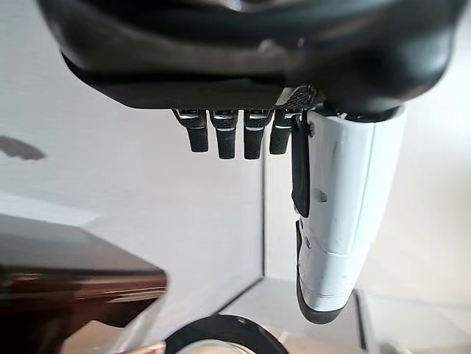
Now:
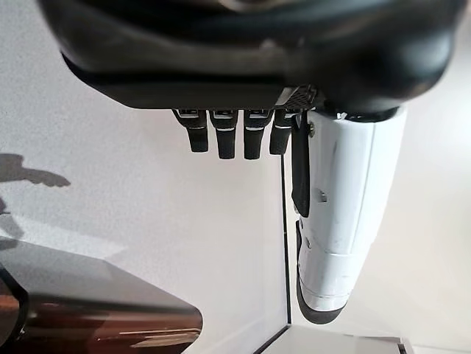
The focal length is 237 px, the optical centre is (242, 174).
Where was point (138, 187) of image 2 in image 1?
[110, 158]
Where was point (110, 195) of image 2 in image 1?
[80, 166]
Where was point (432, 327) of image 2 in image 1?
[384, 282]
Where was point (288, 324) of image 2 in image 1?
[261, 276]
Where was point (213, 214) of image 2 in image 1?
[190, 182]
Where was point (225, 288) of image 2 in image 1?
[201, 249]
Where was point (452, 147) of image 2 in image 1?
[425, 122]
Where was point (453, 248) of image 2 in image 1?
[412, 216]
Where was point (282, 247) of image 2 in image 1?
[260, 210]
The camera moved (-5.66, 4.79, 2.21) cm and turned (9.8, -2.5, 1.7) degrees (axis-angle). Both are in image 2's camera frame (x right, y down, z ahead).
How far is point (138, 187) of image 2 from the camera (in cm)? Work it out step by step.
In image 1: (110, 158)
Lens distortion: small
Corrected for the turn = (110, 158) rotated by (-9.8, 2.5, -1.7) degrees = (123, 202)
Disparity in x = 123 − 138 = -15 px
Pixels from centre = 123 − 242 = -119 px
Depth = (focal length × move right − pixels from centre × move ahead) ÷ disparity = (237 × (-5.66) − (-119) × 2.21) ÷ (-15) = (-1341.42 − (-262.99)) ÷ (-15) = -1078.43 ÷ (-15) = 71.9 cm
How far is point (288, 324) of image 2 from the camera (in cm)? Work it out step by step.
In image 1: (261, 276)
Lens distortion: small
Corrected for the turn = (261, 276) rotated by (-9.8, 2.5, -1.7) degrees = (278, 328)
Disparity in x = 278 − 288 = -10 px
Pixels from centre = 278 − 242 = 36 px
Depth = (focal length × move right − pixels from centre × move ahead) ÷ disparity = (237 × (-5.66) − 36 × 2.21) ÷ (-10) = (-1341.42 − 79.56) ÷ (-10) = -1420.98 ÷ (-10) = 142.1 cm
